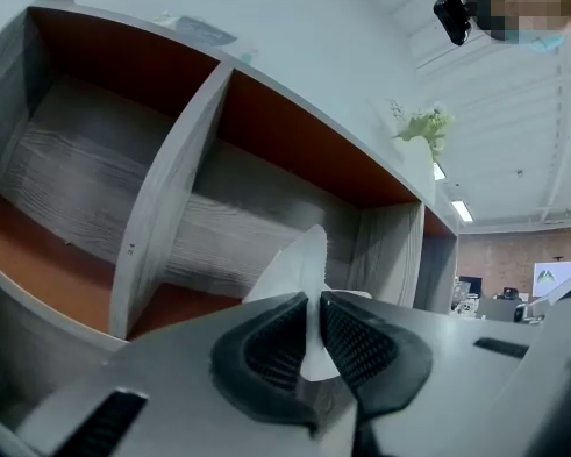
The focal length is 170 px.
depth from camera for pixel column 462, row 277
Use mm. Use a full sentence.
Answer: Along the camera's viewing axis, pixel column 462, row 277 is 3504 millimeters out.
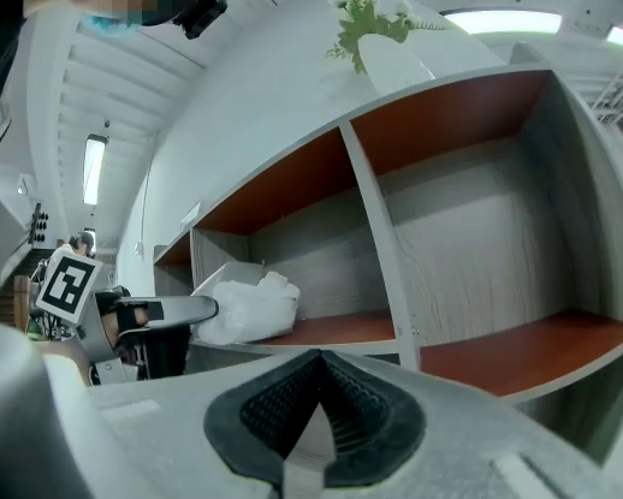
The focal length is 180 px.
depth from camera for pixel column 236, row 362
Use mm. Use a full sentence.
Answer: Along the camera's viewing axis, pixel column 236, row 362 is 403 millimeters out.
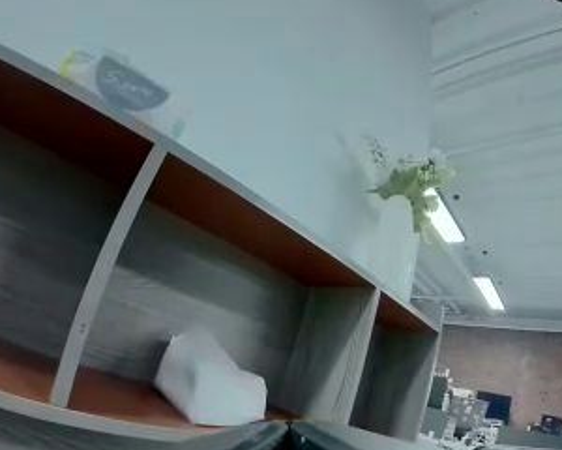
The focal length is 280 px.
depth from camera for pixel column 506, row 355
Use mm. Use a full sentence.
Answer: Along the camera's viewing axis, pixel column 506, row 355 is 4106 millimeters out.
